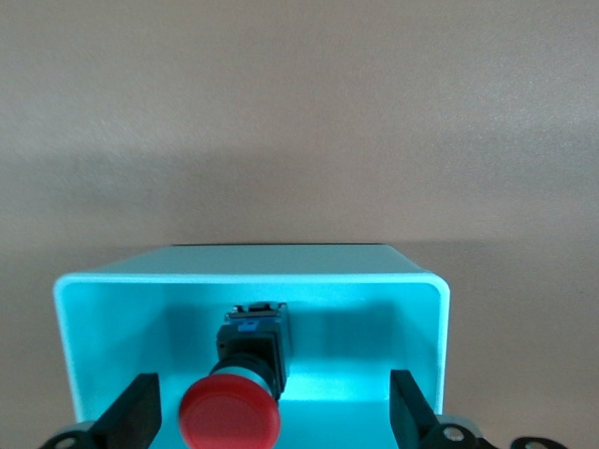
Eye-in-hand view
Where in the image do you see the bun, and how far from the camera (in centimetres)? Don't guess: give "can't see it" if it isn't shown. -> can't see it
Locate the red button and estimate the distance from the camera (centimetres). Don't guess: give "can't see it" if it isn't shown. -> [231, 419], 13.9 centimeters
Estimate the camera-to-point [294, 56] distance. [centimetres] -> 18.7 centimeters.
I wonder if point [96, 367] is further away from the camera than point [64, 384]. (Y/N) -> N.
